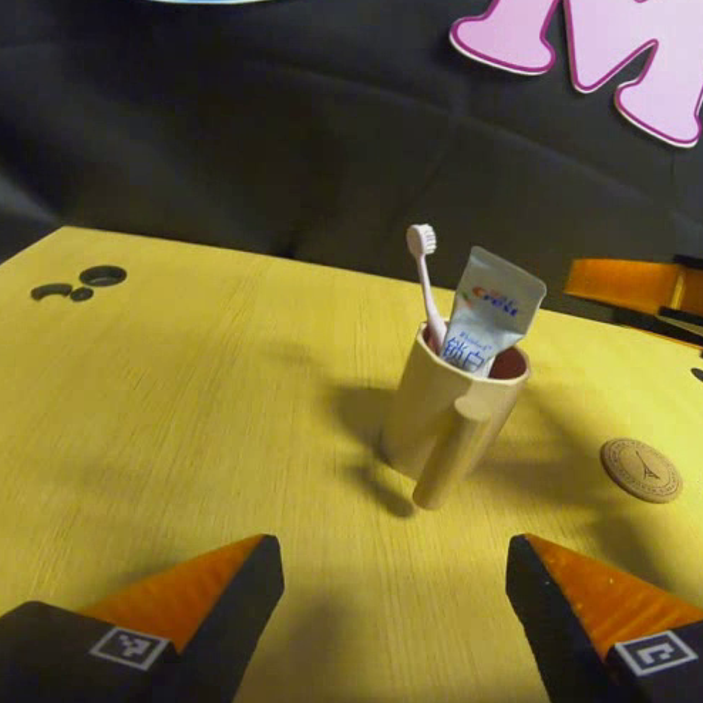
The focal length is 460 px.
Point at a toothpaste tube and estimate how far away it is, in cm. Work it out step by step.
Pixel: (500, 295)
Opposite edges: (455, 300), (523, 334)
Size in the image = sqrt((523 - 455)**2 + (334 - 300)**2) = 76 px
Physical size ~ 4.5 cm
Distance from the camera = focal length * physical size / size in the image = 460 * 4.5 / 76 = 27.2 cm
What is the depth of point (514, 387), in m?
0.256
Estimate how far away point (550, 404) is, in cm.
43.0
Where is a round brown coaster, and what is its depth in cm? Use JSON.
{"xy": [639, 470], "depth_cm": 36.6}
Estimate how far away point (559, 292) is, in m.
0.609
